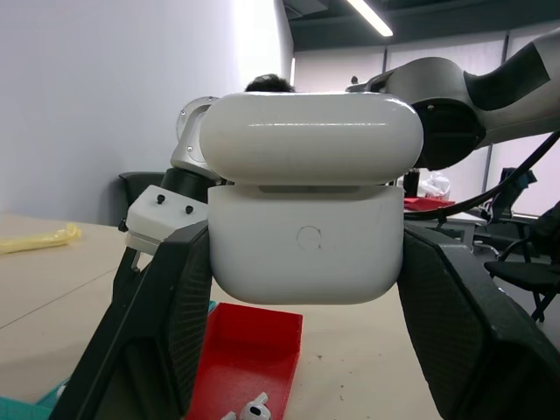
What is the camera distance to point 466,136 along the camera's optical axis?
272 mm

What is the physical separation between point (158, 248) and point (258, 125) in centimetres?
3.6

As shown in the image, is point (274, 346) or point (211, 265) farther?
point (274, 346)

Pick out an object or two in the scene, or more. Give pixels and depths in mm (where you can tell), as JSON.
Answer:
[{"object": "ceiling strip light", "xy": [370, 16]}, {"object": "white case", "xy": [306, 206], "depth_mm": 86}]

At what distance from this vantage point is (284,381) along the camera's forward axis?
252mm

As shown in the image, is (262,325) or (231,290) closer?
(231,290)

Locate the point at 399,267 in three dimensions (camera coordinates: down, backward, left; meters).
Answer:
(0.015, -0.090, -0.032)

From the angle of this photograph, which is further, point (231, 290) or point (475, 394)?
point (231, 290)

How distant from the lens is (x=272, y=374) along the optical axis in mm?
259

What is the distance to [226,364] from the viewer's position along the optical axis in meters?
0.266

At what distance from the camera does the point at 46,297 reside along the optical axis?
366mm

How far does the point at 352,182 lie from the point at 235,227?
0.031 metres

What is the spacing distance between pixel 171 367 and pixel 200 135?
5.2 centimetres

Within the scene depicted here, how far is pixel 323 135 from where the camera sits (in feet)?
0.251

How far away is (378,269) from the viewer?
0.280ft

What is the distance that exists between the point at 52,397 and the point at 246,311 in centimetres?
14.2

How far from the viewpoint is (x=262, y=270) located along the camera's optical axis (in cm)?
8.7

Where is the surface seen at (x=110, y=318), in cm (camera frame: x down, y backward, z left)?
(2.0, -6.3, 3.1)
